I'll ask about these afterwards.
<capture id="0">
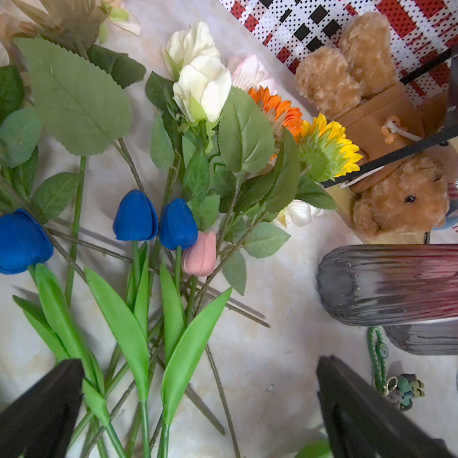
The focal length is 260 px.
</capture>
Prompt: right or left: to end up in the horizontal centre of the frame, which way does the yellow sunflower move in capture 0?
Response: left

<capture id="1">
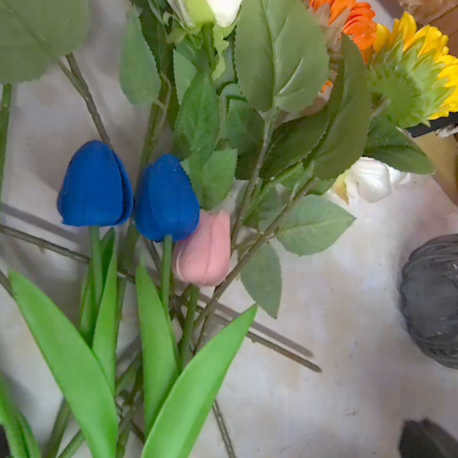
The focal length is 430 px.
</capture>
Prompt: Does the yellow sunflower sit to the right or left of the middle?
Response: right

